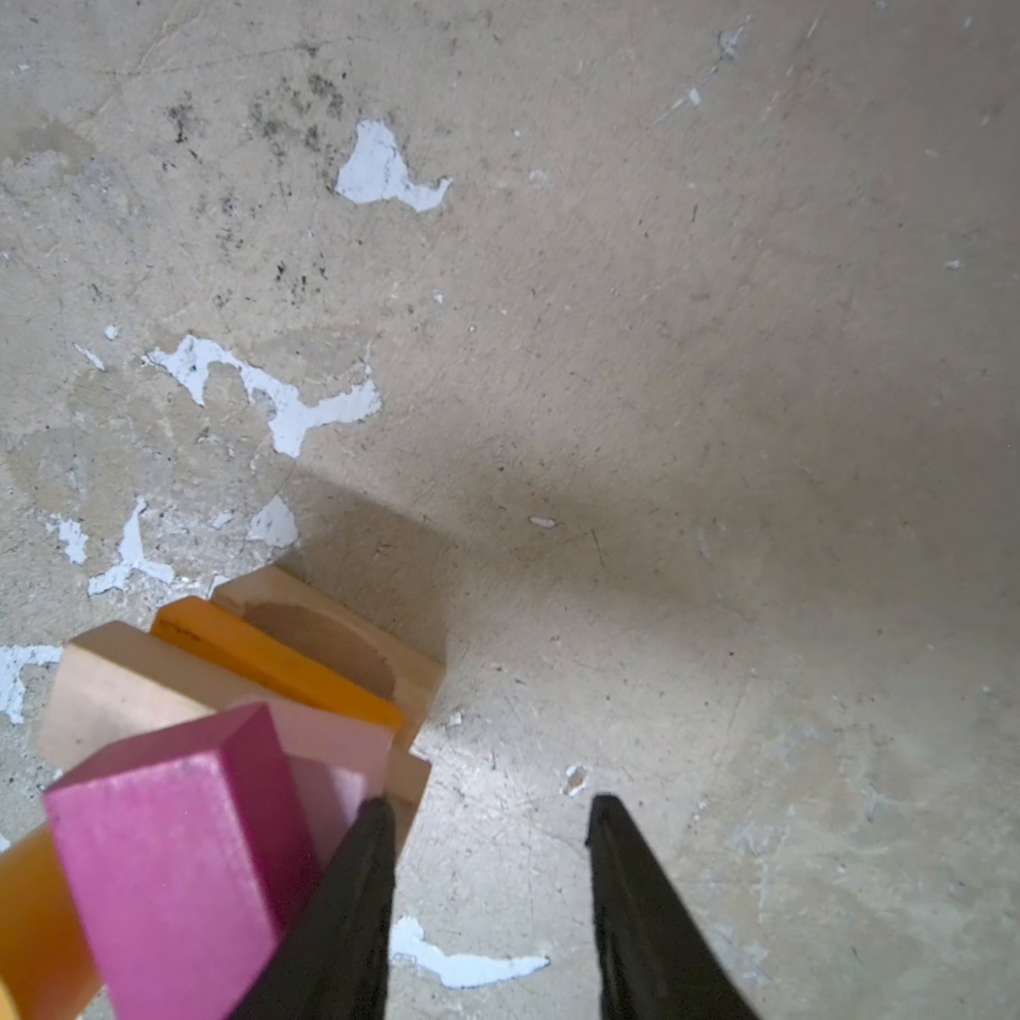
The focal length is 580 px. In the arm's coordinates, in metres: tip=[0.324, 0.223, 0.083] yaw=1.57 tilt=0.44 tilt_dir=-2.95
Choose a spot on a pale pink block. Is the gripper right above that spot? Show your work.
Pale pink block: at (335, 739)
Going straight down, the gripper lands at: (503, 686)
Gap right in the image ≈ -0.025 m
Gap up in the image ≈ 0.014 m (measured parallel to the ground, though from here the point appears below the landing spot)
Image right, in the arm's axes = (cos(yaw), sin(yaw)) = (cos(1.57), sin(1.57)) = (0.001, 1.000)
Image up, in the arm's axes = (-sin(yaw), cos(yaw)) = (-1.000, 0.001)
Move = gap right × image right + gap up × image up = -0.025 × (0.001, 1.000) + 0.014 × (-1.000, 0.001) = (-0.014, -0.025) m
Goal = tip + move = (0.324, 0.223) + (-0.014, -0.025) = (0.310, 0.198) m
Length of the move = √((-0.014)² + (-0.025)²) = 0.029 m
Lined up (within 0.02 m)? 0.029 ≥ 0.02, so no
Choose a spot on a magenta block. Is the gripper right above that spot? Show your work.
Magenta block: at (175, 847)
Going straight down, the gripper lands at: (503, 686)
Gap right in the image ≈ -0.040 m
Gap up in the image ≈ 0.007 m (measured parallel to the ground, though from here the point appears below the landing spot)
Image right, in the arm's axes = (cos(yaw), sin(yaw)) = (cos(1.57), sin(1.57)) = (0.001, 1.000)
Image up, in the arm's axes = (-sin(yaw), cos(yaw)) = (-1.000, 0.001)
Move = gap right × image right + gap up × image up = -0.040 × (0.001, 1.000) + 0.007 × (-1.000, 0.001) = (-0.007, -0.040) m
Goal = tip + move = (0.324, 0.223) + (-0.007, -0.040) = (0.317, 0.183) m
Length of the move = √((-0.007)² + (-0.040)²) = 0.041 m
Lined up (within 0.02 m)? 0.041 ≥ 0.02, so no
